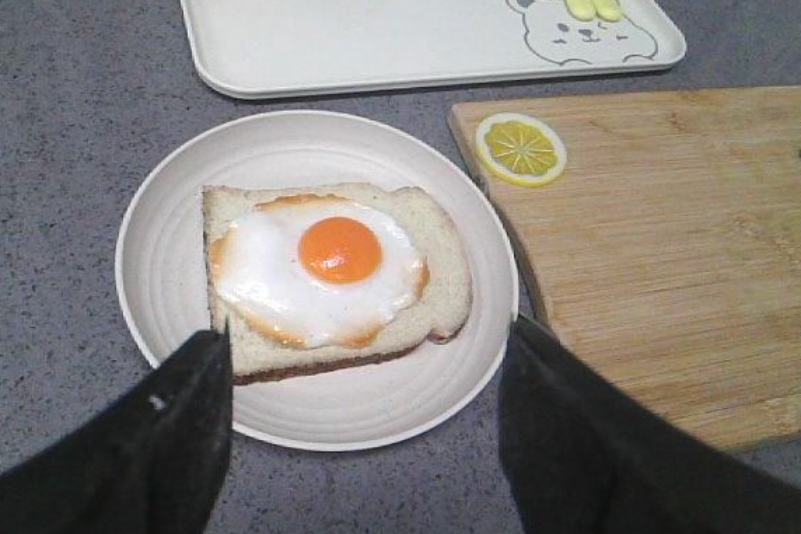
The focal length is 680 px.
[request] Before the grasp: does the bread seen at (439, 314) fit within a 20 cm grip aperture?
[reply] yes
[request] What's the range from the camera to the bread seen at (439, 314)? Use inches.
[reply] 13.4 in
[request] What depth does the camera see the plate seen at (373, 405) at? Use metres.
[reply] 0.319 m
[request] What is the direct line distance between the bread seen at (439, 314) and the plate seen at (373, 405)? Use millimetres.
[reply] 55 mm
